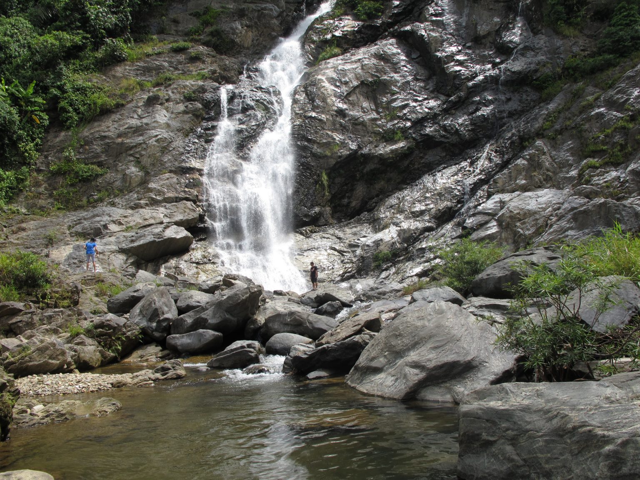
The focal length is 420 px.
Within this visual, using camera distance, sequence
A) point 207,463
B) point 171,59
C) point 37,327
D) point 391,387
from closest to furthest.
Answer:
point 207,463 → point 391,387 → point 37,327 → point 171,59

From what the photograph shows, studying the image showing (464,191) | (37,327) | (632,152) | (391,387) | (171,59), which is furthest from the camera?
(171,59)

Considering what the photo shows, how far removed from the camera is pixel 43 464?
4355 millimetres

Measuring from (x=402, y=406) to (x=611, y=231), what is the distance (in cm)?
646

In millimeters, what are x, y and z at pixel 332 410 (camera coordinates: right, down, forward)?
(169, 2339, 5785)

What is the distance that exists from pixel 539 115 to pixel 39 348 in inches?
834

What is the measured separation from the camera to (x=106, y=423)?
19.0ft

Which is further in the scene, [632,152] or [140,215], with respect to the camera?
[140,215]

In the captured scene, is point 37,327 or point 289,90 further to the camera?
point 289,90

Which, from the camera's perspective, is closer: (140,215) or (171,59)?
(140,215)

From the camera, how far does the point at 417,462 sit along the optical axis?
3.94m

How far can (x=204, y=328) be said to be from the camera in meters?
11.6

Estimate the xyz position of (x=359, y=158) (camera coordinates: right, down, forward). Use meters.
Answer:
(2.11, -4.37, 22.58)

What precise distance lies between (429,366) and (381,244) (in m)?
13.2

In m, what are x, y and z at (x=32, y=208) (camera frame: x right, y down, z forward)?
(-14.13, -1.55, 20.70)

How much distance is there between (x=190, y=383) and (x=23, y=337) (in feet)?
16.3

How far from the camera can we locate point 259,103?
25.4 meters

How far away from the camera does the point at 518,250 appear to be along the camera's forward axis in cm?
1439

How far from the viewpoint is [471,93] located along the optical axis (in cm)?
2252

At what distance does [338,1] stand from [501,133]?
17.3 meters

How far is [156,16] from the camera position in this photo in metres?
32.7

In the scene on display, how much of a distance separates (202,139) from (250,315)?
14.8 meters

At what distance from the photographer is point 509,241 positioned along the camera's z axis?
49.2 ft
